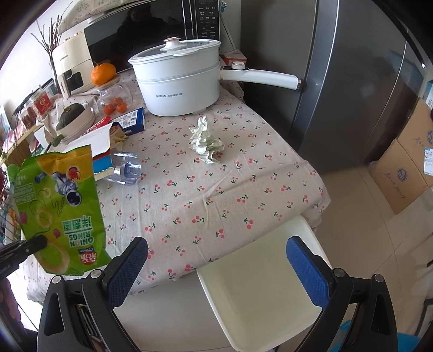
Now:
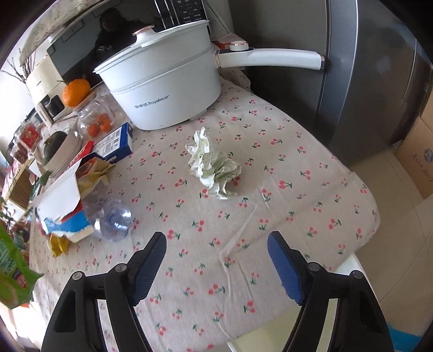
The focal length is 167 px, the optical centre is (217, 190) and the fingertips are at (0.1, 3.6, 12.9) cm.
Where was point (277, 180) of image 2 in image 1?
[247, 158]
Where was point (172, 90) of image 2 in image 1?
[185, 90]
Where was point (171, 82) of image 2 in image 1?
[186, 84]
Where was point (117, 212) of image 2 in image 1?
[132, 164]
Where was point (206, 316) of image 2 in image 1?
[187, 239]
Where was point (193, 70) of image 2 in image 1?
[202, 79]
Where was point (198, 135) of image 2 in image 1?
[200, 120]
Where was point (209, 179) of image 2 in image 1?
[203, 148]
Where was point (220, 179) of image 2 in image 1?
[209, 150]
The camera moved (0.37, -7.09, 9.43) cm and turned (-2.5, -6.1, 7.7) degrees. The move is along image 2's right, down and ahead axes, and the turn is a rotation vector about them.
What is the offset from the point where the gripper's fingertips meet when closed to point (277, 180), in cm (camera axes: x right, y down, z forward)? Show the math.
Same point in image 1: (247, 158)
Lens distortion: small
With the camera's turn undone = (247, 158) rotated by (2.5, 6.1, -7.7) degrees = (261, 144)
Shift in y = 144 − 180 = -36 px
Pixels from centre = 144 − 190 = -46 px
Depth = (focal length × move down − pixels from centre × move ahead) / shift = (167 × (-7.09) − (-46) × 9.43) / (-36) = (-1184.03 − (-433.78)) / (-36) = -750.25 / (-36) = 20.8 cm
Right of the camera ≈ 7.8 cm
Down from the camera ≈ -1.3 cm
Offset = (right, down, depth) − fingertips = (7.8, -1.3, 20.8) − (0.1, 3.6, 12.9) = (7.7, -4.9, 7.9) cm
Between the fingers? no
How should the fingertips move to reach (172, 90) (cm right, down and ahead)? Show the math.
Same point in image 1: (185, 90)
Lens distortion: too large to triangulate
Depth ≈ 22.1 cm
Right of the camera ≈ -7.1 cm
Down from the camera ≈ -15.7 cm
Offset = (right, down, depth) − fingertips = (-7.1, -15.7, 22.1) − (0.1, 3.6, 12.9) = (-7.2, -19.3, 9.2) cm
Between the fingers? no
